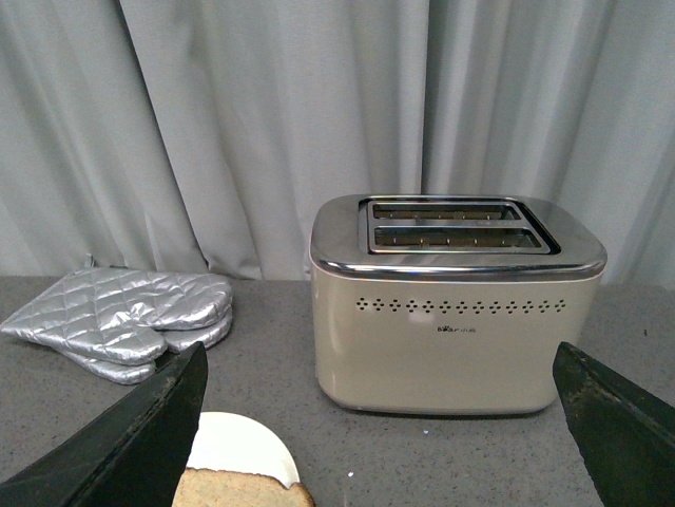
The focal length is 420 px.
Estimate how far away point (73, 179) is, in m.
0.584
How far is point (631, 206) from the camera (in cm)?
56.0
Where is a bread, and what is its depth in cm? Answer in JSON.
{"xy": [203, 488], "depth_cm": 34.2}
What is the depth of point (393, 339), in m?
0.359
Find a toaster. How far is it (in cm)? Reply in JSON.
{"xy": [448, 298], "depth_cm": 33.2}
